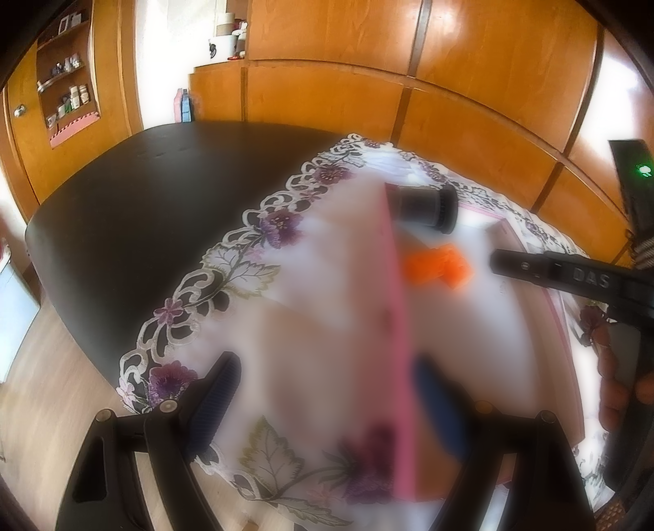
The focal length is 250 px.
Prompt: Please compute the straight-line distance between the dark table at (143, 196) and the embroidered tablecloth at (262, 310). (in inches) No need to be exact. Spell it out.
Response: eleven inches

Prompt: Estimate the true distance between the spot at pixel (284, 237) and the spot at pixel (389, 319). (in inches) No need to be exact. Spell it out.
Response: five inches

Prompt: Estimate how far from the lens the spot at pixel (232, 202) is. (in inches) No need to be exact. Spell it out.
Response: eleven inches

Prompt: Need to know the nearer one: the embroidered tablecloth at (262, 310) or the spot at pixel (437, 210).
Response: the embroidered tablecloth at (262, 310)

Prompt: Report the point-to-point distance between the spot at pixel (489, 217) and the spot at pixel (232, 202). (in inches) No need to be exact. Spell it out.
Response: thirteen inches

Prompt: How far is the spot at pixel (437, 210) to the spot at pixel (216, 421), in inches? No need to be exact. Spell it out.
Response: ten inches

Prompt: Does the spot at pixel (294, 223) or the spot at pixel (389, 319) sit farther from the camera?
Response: the spot at pixel (294, 223)

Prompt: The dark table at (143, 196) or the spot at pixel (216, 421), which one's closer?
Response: the spot at pixel (216, 421)

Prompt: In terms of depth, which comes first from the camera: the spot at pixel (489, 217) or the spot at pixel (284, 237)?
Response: the spot at pixel (284, 237)

